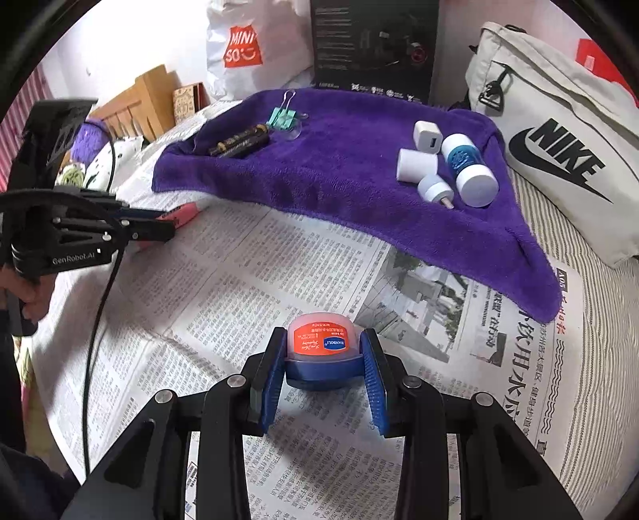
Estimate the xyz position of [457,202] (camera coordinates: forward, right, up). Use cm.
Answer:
(18.1, 11.2, 5.9)

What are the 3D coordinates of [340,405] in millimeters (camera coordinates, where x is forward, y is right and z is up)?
(109, 8, -66)

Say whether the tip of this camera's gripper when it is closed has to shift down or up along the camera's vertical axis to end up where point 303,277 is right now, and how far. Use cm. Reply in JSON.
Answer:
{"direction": "up", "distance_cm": 3.3}

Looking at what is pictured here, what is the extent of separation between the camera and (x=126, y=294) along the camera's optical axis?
14.9cm

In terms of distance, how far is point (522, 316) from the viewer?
126 mm

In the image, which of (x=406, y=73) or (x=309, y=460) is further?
(x=406, y=73)

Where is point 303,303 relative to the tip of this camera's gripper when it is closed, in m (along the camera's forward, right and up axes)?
(0.016, -0.014, 0.018)

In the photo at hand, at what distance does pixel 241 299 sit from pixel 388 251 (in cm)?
10.2

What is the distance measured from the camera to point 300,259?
163 mm

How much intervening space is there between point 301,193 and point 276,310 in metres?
0.081

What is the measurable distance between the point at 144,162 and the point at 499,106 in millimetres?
505

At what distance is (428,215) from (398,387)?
101 millimetres

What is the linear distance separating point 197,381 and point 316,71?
48.4cm

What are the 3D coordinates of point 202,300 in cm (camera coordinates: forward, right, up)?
(14.7, -8.0, -1.9)

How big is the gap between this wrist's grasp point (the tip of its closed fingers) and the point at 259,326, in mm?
40

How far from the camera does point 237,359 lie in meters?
0.125

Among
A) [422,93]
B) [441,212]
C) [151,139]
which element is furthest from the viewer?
[151,139]

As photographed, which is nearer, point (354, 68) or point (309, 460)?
point (309, 460)

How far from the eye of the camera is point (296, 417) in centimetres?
10.6

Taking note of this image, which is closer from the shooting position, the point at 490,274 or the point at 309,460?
the point at 309,460

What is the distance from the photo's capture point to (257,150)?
23.9 cm

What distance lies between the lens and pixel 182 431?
2.27 inches

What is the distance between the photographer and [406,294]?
0.475ft

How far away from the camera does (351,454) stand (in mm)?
93

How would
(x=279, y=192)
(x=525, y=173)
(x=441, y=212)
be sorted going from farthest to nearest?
(x=525, y=173)
(x=279, y=192)
(x=441, y=212)

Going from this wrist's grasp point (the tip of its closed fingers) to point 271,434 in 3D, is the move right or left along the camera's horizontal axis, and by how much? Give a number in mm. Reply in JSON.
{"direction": "left", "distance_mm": 27}

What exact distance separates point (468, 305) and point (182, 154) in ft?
0.984
